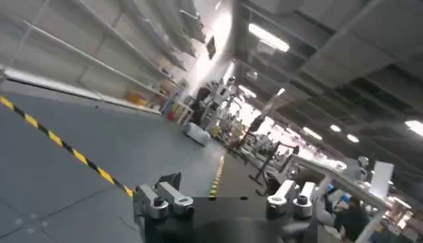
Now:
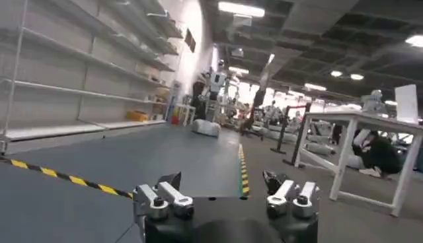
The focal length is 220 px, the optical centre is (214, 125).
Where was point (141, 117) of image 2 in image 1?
[139, 101]
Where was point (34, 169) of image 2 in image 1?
[18, 112]
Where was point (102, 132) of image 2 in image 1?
[97, 102]
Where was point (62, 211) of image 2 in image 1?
[27, 161]
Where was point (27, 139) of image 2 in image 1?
[22, 82]
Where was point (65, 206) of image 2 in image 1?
[32, 157]
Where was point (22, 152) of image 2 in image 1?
[15, 93]
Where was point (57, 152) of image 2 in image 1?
[46, 105]
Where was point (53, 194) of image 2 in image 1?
[26, 142]
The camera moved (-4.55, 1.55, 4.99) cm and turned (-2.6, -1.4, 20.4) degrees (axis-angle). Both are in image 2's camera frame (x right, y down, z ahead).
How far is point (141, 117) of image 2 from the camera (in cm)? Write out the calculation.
Match in image 1: (139, 101)
Lens distortion: small
Corrected for the turn = (139, 101) rotated by (2.6, 1.4, -20.4) degrees = (139, 118)
Parallax in x = 139 - 141 = -2 px, too small to triangulate
Estimated depth ≈ 329.6 cm
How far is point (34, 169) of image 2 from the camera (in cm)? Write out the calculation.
Match in image 1: (18, 112)
Lens distortion: small
Corrected for the turn = (18, 112) rotated by (2.6, 1.4, -20.4) degrees = (34, 169)
Parallax in x = 34 - 34 = 0 px, too small to triangulate
Estimated depth ≈ 119.8 cm
